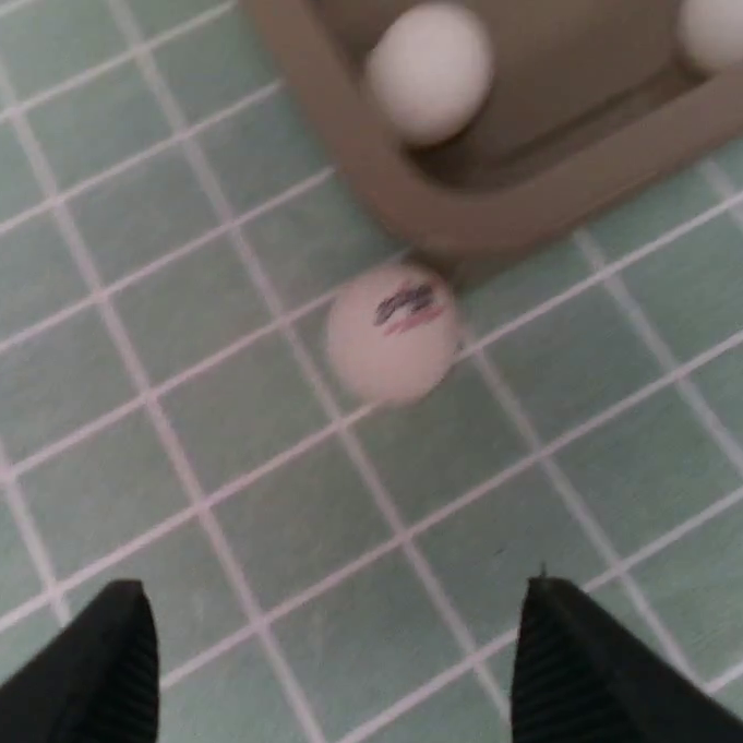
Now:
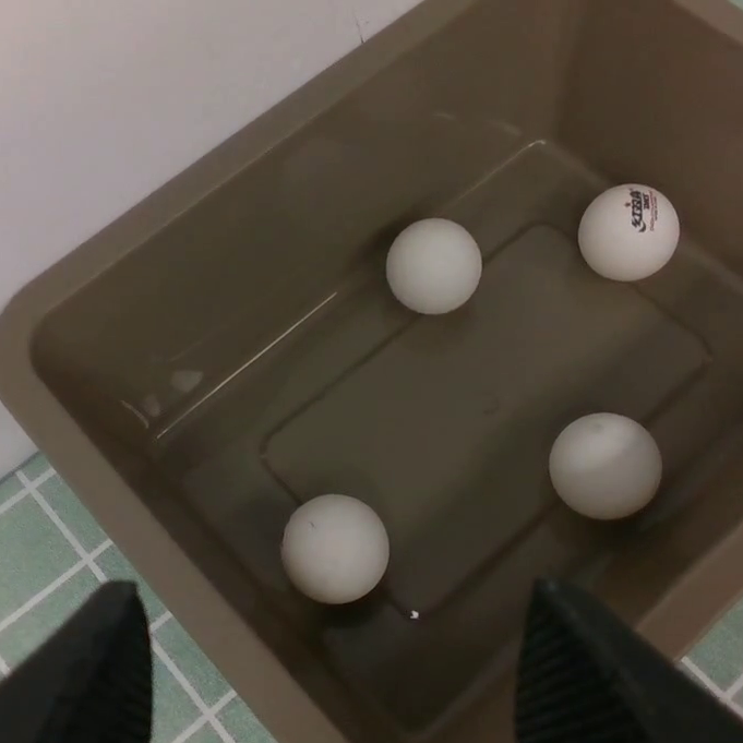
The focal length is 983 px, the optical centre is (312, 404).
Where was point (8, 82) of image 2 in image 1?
out of view
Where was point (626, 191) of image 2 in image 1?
out of view
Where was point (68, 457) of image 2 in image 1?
out of view
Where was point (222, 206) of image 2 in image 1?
out of view
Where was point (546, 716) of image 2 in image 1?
on the gripper
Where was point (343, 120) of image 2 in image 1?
out of view
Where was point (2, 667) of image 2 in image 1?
[32, 135]
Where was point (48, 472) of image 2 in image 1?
out of view
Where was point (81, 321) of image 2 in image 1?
out of view
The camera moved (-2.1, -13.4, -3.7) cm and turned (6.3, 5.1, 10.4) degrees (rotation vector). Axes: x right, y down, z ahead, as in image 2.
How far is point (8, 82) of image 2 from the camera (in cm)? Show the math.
In image 1: out of view, so can't triangulate
Depth by eye ≈ 26.6 cm
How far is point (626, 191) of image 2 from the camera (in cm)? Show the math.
In image 1: out of view, so can't triangulate
Depth by eye ≈ 41.0 cm
